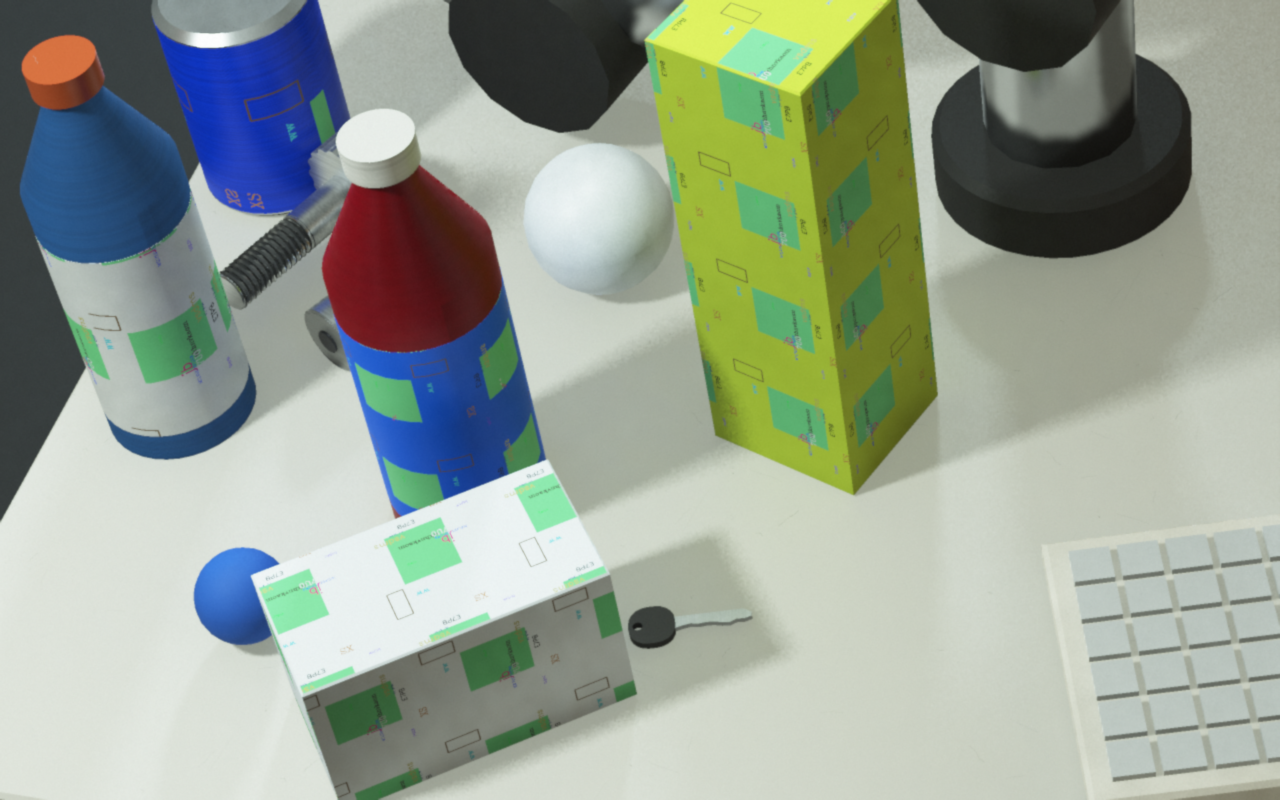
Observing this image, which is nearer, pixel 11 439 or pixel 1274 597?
pixel 1274 597

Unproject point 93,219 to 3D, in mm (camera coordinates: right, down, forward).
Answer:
(-220, -73, 1216)

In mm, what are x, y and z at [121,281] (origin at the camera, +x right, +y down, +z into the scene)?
(-213, -49, 1240)

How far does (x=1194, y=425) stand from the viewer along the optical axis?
1.246 m

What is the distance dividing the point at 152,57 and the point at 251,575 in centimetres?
147.8

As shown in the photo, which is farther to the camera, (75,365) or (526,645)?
(75,365)

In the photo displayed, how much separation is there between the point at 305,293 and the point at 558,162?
142 mm

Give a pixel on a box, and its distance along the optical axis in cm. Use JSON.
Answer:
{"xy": [448, 634], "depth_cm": 112.6}

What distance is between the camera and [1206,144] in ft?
4.471

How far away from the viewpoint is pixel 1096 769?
1117 mm

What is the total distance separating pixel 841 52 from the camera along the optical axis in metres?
1.104

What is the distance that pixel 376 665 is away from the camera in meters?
1.121

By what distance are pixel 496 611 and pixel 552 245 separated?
0.765ft

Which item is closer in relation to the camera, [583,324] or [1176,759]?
[1176,759]

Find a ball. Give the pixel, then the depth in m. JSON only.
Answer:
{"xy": [233, 596], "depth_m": 1.208}

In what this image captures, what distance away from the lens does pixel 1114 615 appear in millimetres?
1162

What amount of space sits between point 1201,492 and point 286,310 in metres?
0.423

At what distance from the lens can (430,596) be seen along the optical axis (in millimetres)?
1141

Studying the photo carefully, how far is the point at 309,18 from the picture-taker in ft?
4.465
